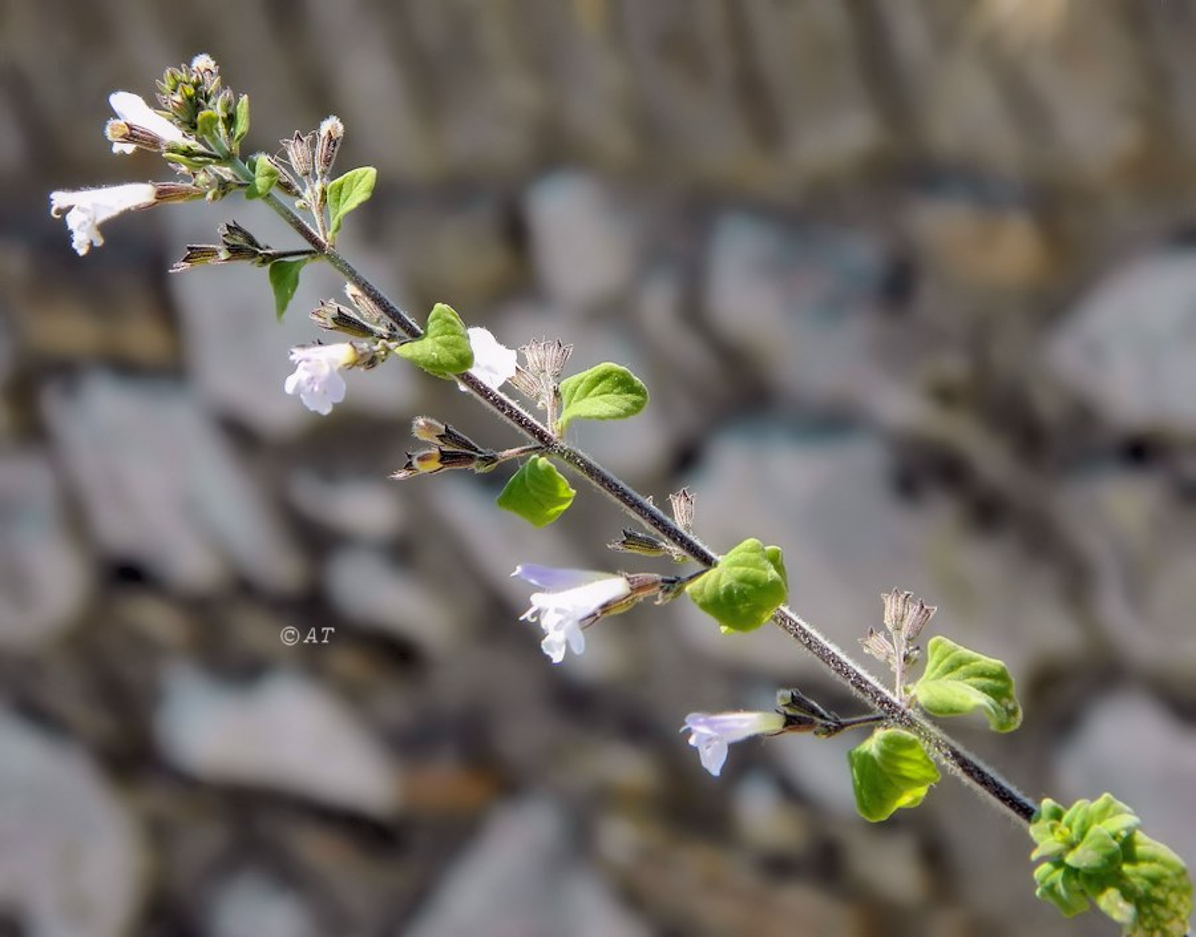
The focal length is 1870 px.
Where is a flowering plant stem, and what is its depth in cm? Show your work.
Position in the image: (690, 546)
Edges: (238, 168), (1029, 819)
Span in the image = sqrt((1029 - 238)**2 + (819 - 168)**2) = 1024 px
True span ~ 8.9 cm
Depth = focal length * true span / span in the image = 1870 * 8.9 / 1024 = 16.3 cm
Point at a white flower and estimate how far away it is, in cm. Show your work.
Position in the image: (569, 604)
Edges: (520, 620), (621, 576)
Span in the image = sqrt((621 - 520)**2 + (620 - 576)**2) = 110 px
True span ~ 1.0 cm
Depth = focal length * true span / span in the image = 1870 * 1.0 / 110 = 17.0 cm
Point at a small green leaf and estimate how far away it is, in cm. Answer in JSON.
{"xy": [968, 686], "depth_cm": 16.7}
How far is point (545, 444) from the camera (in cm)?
16.8
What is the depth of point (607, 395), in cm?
16.9
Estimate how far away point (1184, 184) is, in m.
0.256
